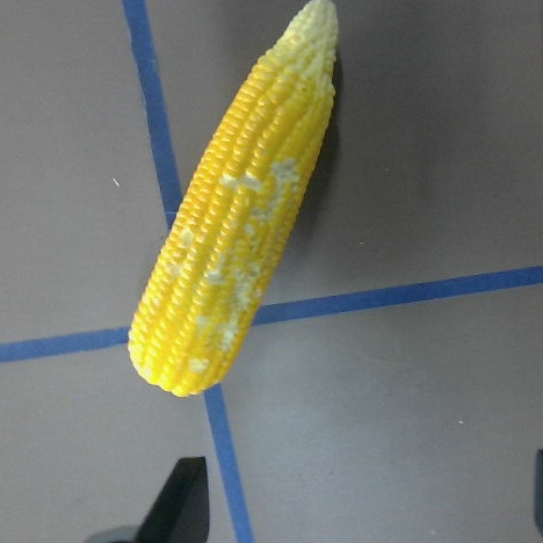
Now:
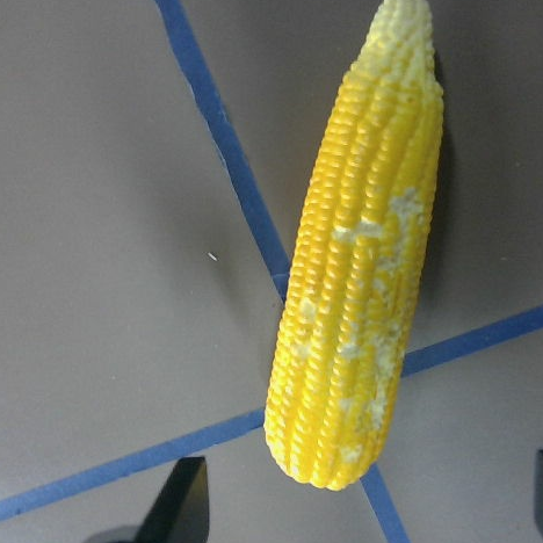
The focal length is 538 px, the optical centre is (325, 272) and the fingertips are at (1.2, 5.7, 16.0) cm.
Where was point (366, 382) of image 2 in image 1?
[222, 307]
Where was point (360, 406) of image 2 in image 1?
[213, 326]
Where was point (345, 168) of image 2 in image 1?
[241, 130]
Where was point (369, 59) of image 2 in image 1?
[280, 50]
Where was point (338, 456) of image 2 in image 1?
[186, 364]
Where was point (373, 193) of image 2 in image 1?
[259, 154]
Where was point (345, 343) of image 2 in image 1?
[211, 270]
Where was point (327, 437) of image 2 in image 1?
[180, 346]
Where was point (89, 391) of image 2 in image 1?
out of view
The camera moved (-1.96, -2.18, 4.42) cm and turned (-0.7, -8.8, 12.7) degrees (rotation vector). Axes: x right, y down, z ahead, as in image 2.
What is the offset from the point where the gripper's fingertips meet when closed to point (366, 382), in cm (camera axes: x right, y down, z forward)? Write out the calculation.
Same point in image 1: (222, 307)
Lens distortion: small
With the camera's turn undone = (222, 307) rotated by (0.7, 8.8, -12.7) degrees = (315, 312)
Disparity in y = 312 - 382 = -70 px
Pixels from centre = 312 - 272 = 40 px
Depth = (focal length · move down - pixels from centre · move ahead) / disparity = (538 · (-2.18) - 40 · 4.42) / (-70) = (-1172.84 - 176.8) / (-70) = -1349.64 / (-70) = 19.3 cm
Right of the camera = (x - centre x) · depth / focal length = (366 - 325) · 19.3 / 538 = 1.5 cm
Down from the camera = (y - centre y) · depth / focal length = (382 - 272) · 19.3 / 538 = 3.9 cm
From the fingertips = (right, down, depth) - fingertips = (1.5, 3.9, 19.3) - (1.2, 5.7, 16.0) = (0.3, -1.8, 3.3) cm
Between the fingers? no
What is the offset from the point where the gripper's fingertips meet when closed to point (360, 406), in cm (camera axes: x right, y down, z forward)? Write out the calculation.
Same point in image 1: (213, 326)
Lens distortion: small
With the camera's turn undone = (213, 326) rotated by (0.7, 8.8, -12.7) degrees = (310, 332)
Disparity in y = 332 - 406 = -74 px
Pixels from centre = 332 - 272 = 60 px
Depth = (focal length · move down - pixels from centre · move ahead) / disparity = (538 · (-2.18) - 60 · 4.42) / (-74) = (-1172.84 - 265.2) / (-74) = -1438.04 / (-74) = 19.4 cm
Right of the camera = (x - centre x) · depth / focal length = (360 - 325) · 19.4 / 538 = 1.3 cm
Down from the camera = (y - centre y) · depth / focal length = (406 - 272) · 19.4 / 538 = 4.8 cm
From the fingertips = (right, down, depth) - fingertips = (1.3, 4.8, 19.4) - (1.2, 5.7, 16.0) = (0.1, -0.9, 3.4) cm
Between the fingers? no
